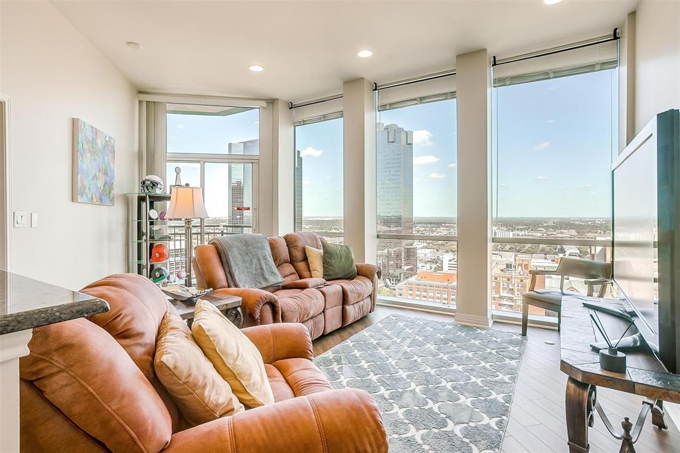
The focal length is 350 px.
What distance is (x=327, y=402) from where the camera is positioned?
100 centimetres

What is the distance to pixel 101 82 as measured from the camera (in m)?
3.83

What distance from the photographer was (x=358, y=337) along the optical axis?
324cm

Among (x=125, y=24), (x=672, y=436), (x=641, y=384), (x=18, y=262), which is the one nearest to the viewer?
(x=641, y=384)

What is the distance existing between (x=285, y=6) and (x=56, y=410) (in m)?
3.13

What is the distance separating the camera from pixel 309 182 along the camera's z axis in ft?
17.5

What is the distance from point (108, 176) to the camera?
13.1 feet

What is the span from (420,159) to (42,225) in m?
3.91

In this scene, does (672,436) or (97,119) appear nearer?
(672,436)

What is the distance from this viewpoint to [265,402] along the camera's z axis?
1157mm

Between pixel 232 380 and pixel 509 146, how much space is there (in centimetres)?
374

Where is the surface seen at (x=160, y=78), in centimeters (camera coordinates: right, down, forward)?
(-230, -189, 448)

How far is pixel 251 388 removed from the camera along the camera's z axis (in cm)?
116

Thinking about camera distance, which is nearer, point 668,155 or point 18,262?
point 668,155

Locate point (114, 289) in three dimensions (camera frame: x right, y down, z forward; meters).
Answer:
(-0.70, 0.20, 1.09)

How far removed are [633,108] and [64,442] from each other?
4108 mm

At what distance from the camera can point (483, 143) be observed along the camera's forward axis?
3.69m

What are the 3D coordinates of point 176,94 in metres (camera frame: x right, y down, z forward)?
(-2.32, -1.86, 4.95)

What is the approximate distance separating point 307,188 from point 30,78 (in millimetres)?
3290

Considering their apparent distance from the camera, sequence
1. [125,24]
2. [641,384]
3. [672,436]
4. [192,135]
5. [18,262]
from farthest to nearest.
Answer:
[192,135] > [125,24] > [18,262] > [672,436] > [641,384]

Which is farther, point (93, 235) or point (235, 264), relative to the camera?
point (93, 235)

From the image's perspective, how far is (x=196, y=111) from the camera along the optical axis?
5172 mm

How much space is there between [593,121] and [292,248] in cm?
331
